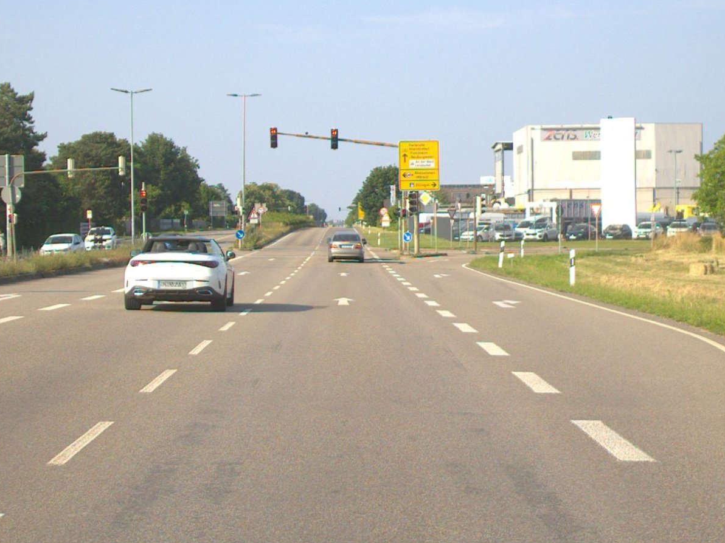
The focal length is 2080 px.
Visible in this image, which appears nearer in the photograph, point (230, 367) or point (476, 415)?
point (476, 415)

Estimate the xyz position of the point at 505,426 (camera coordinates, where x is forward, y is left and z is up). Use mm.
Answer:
(16180, -1107, -1200)

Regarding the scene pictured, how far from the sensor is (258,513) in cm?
1112

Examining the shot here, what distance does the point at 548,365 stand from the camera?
77.7 ft

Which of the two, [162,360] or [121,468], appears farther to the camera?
[162,360]

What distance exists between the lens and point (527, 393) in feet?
64.2

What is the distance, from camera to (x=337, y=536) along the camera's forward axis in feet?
33.7

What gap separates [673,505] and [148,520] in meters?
2.97

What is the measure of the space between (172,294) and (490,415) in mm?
20219

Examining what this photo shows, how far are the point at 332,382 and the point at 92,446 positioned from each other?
6339 mm

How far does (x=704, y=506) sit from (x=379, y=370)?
11041 mm

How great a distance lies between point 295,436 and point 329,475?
8.27 ft

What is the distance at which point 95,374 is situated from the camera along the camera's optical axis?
21.2 metres

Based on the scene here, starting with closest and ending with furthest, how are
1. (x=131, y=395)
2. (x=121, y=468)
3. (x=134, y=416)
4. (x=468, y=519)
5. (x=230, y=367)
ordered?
(x=468, y=519) → (x=121, y=468) → (x=134, y=416) → (x=131, y=395) → (x=230, y=367)

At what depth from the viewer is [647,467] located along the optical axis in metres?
13.6

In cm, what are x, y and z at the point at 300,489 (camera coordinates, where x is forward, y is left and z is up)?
(1215, 36, -126)

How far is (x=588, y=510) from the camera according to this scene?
37.0ft

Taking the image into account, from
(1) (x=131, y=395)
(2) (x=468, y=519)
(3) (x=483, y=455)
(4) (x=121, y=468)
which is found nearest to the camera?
(2) (x=468, y=519)

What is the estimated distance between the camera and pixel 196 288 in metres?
36.9

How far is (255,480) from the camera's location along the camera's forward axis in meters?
12.5

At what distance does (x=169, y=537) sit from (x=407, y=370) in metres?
12.4

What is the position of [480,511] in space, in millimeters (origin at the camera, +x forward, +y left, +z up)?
(11253, -638, -1290)

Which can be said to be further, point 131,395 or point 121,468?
point 131,395
